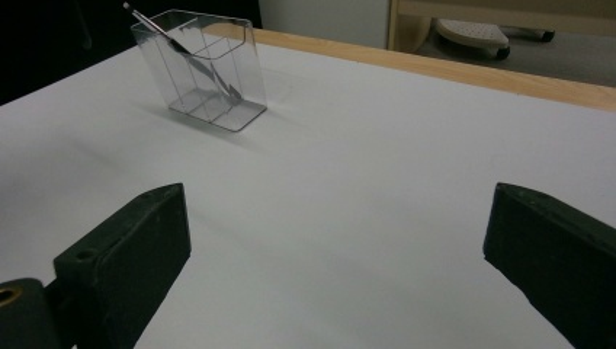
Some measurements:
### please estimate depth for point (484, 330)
18.4 centimeters

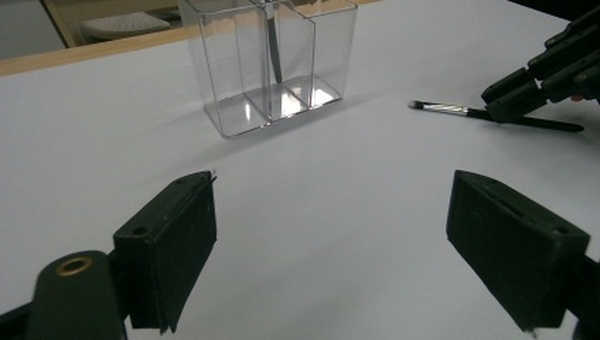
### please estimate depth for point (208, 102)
25.7 centimeters

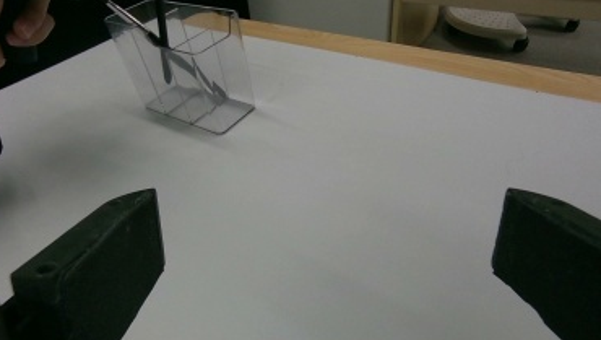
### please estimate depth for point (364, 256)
23.4 centimeters

